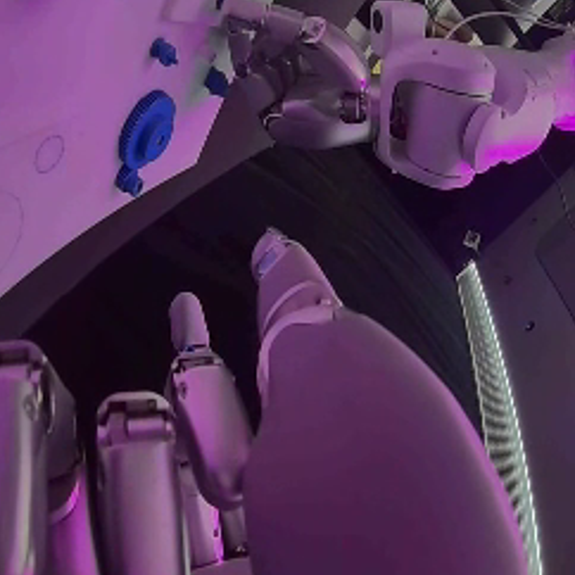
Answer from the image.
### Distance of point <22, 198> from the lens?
6.6 in

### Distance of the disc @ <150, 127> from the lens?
9.7 in

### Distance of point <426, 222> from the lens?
100.6 in

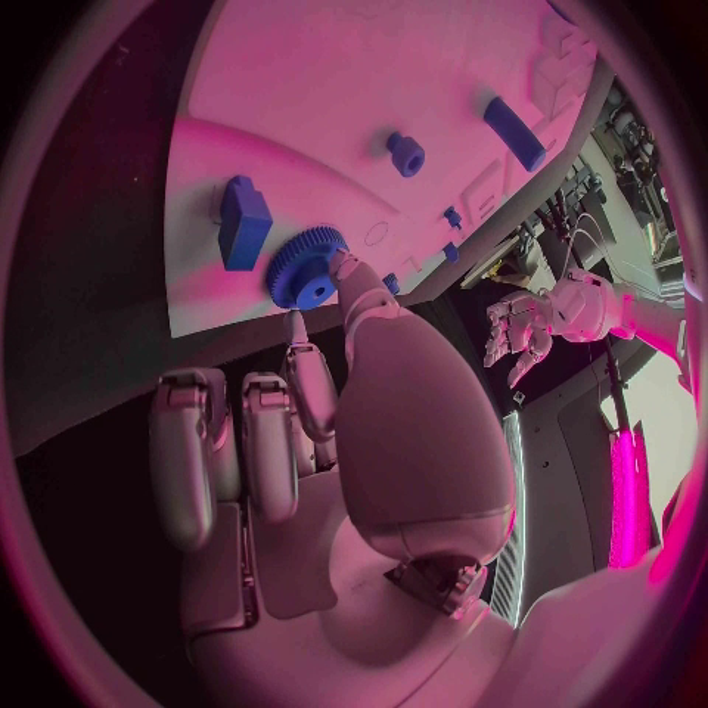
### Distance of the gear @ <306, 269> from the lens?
4.6 in

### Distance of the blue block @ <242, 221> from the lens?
2.2 in

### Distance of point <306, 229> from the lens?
4.3 in

